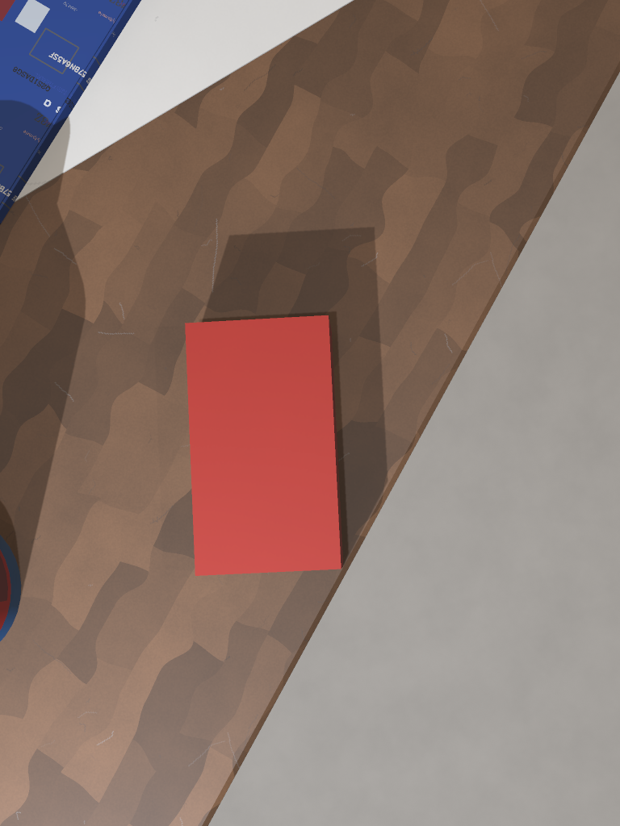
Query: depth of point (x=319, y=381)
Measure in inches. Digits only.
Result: 19.1
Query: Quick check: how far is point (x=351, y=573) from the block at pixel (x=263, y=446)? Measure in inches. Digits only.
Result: 37.8
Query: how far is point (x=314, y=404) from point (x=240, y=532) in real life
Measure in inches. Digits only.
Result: 2.1
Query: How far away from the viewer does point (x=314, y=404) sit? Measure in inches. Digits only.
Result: 19.1
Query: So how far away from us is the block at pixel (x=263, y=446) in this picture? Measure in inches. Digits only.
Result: 19.0
